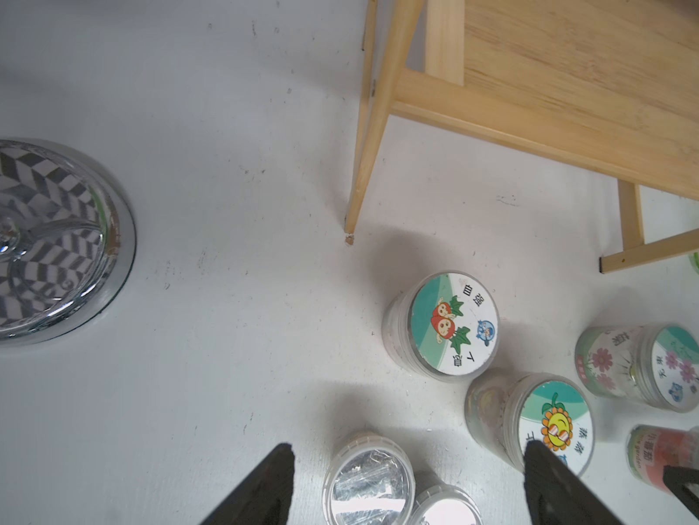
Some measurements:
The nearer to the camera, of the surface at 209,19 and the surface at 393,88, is the surface at 393,88.
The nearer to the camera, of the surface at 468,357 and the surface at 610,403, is the surface at 468,357.
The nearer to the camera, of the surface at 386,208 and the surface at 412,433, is the surface at 412,433.
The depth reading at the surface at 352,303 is 29.7 cm.
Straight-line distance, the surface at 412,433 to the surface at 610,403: 25.8 cm.
